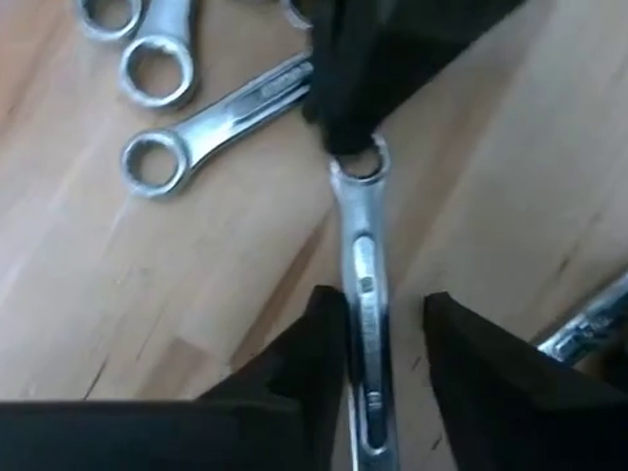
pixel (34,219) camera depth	8.8 cm.
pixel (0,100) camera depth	8.9 cm.
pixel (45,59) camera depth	8.9 cm.
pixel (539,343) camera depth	8.4 cm.
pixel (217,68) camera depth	8.8 cm.
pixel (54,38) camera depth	8.9 cm.
